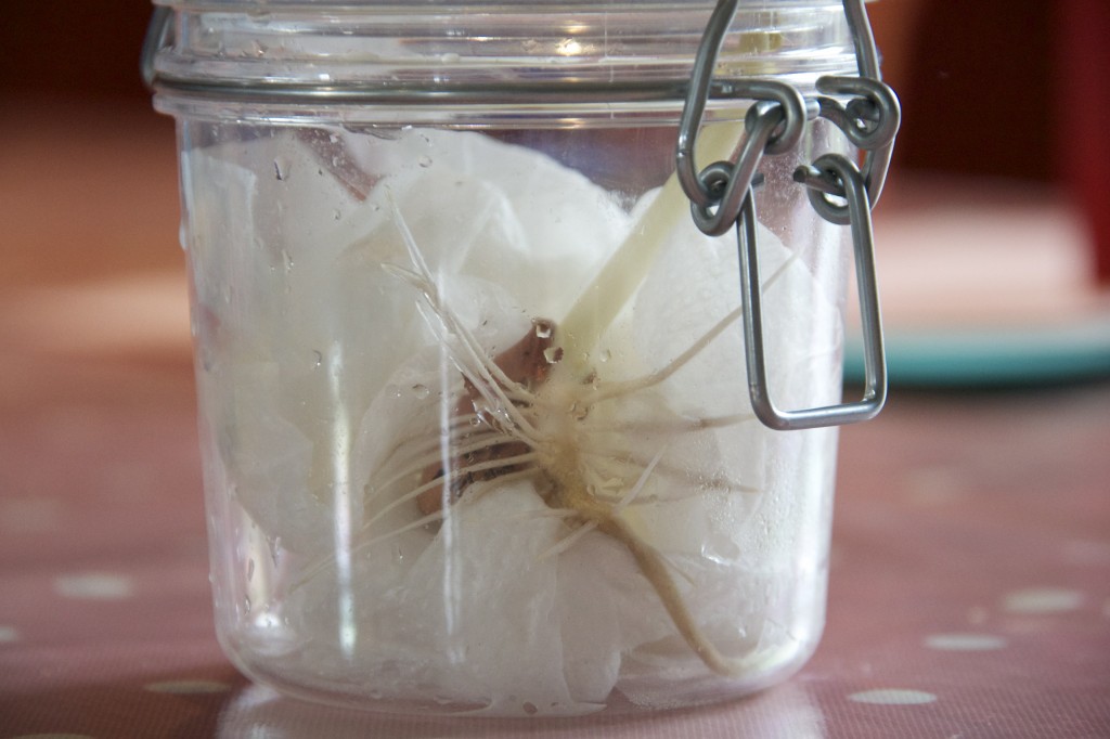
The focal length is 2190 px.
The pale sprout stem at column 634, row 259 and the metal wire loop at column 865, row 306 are 0.034 metres apart.
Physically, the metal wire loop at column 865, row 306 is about 0.039 metres in length.
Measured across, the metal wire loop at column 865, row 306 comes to 0.019 metres.
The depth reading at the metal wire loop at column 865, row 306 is 0.315 metres.
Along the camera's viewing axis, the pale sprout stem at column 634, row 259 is 0.316 metres out.
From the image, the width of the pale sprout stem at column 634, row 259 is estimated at 0.006 metres.
